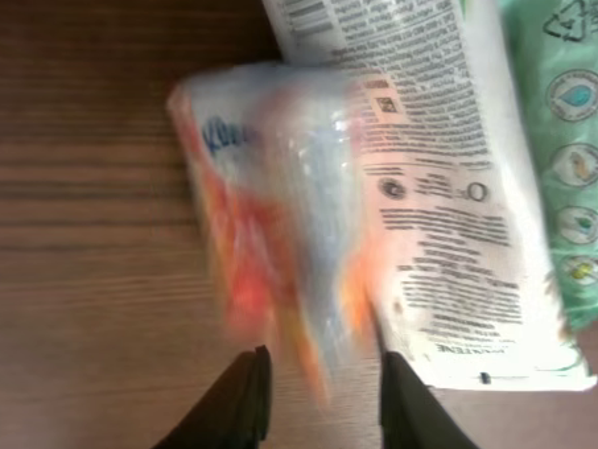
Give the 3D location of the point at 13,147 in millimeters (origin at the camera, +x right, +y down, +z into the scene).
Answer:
(-87, -24, 132)

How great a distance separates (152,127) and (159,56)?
21 millimetres

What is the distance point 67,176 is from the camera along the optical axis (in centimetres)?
13.8

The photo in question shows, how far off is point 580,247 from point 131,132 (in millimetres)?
140

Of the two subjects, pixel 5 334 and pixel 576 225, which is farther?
pixel 5 334

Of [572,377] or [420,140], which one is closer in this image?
[420,140]

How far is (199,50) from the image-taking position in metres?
0.126

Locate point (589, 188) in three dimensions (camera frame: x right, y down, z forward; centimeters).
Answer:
(8.1, -1.0, 11.6)

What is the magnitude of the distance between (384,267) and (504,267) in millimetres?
35

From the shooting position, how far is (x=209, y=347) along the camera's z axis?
6.87 inches

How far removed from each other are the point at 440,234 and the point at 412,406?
0.062 meters

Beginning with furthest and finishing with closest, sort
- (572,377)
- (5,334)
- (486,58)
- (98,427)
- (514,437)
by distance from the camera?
(514,437) → (98,427) → (5,334) → (572,377) → (486,58)

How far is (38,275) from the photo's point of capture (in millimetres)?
152

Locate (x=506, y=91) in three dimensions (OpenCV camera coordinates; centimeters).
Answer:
(4.6, -3.0, 9.3)

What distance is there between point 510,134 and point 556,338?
71 mm

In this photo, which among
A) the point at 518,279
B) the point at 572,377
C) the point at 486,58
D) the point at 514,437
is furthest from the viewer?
the point at 514,437

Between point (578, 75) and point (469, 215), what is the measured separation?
4.3 centimetres

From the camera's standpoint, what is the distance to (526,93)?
0.107 metres

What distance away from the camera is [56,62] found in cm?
12.4

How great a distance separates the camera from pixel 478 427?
21.8cm

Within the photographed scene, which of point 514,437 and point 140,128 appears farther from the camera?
point 514,437

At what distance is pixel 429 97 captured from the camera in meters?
0.097

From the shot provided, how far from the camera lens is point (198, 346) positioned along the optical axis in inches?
6.83
